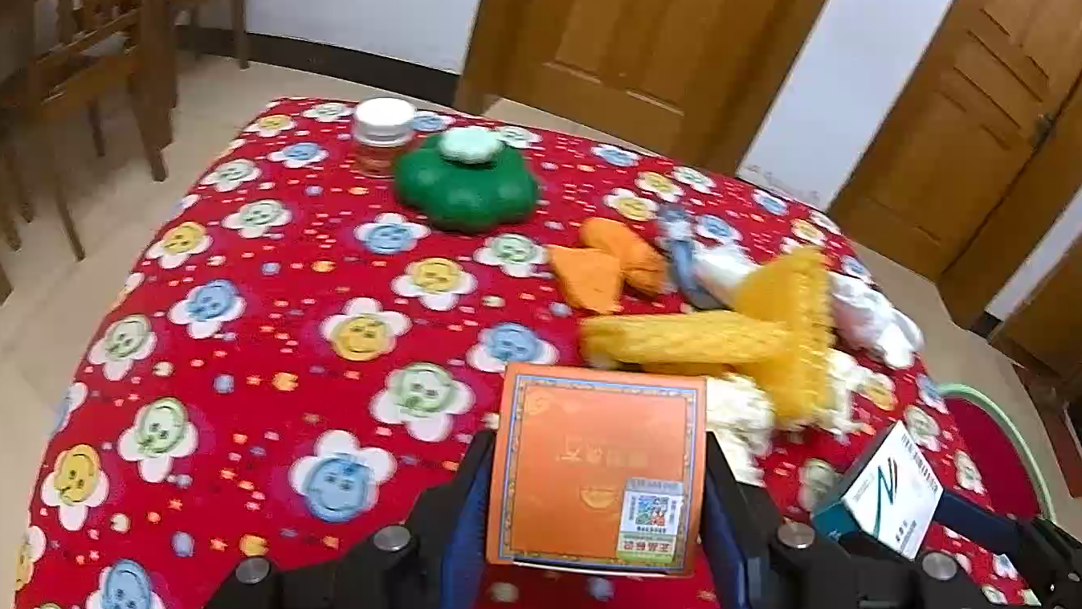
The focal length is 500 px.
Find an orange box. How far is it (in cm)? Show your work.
Position in the image: (599, 458)
Opposite edges: (494, 463), (703, 479)
Size in pixels = sqrt((703 - 494)^2 + (479 - 463)^2) = 210 px
Physical size ≈ 4.4 cm
Distance = focal length * physical size / size in pixels = 500 * 4.4 / 210 = 10.5 cm
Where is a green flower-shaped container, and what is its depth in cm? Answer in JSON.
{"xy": [461, 197], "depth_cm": 27.5}
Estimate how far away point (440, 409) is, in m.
0.200
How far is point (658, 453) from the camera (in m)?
0.100
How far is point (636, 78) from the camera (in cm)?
160.1
